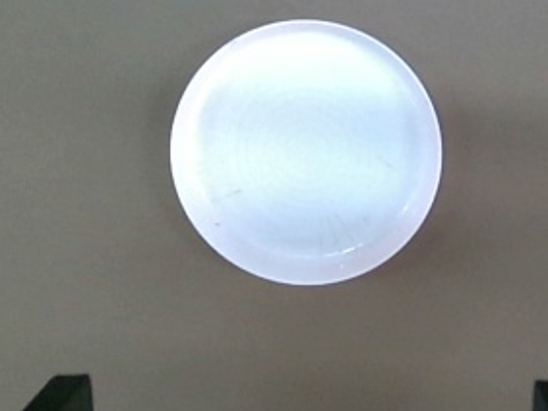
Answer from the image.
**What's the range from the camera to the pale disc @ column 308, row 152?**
Around 52.6 cm.

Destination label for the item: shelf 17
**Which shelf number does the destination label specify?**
The label specifies shelf 17.

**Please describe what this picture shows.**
A round, white, plate-like object lies on a plain brownish-grey surface, with dark gripper tips visible at the lower corners.

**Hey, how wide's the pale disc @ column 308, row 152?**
Around 18.4 cm.

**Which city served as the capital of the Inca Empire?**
Cusco

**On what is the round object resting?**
A plain, brownish-grey surface

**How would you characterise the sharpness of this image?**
Slightly soft, with little fine detail

